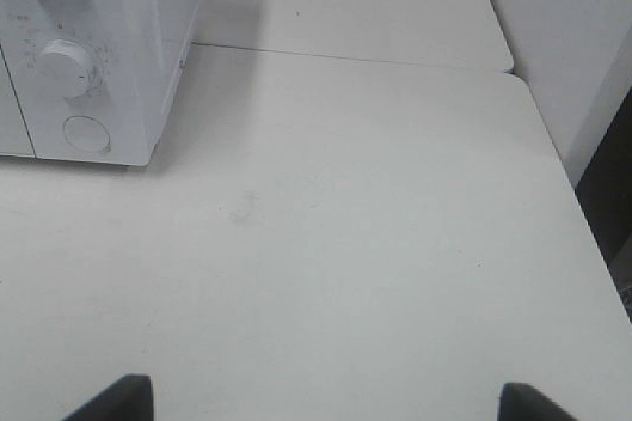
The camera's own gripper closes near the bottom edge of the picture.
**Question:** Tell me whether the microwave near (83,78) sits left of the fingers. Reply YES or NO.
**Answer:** YES

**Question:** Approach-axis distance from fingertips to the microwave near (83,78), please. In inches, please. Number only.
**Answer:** 14.0

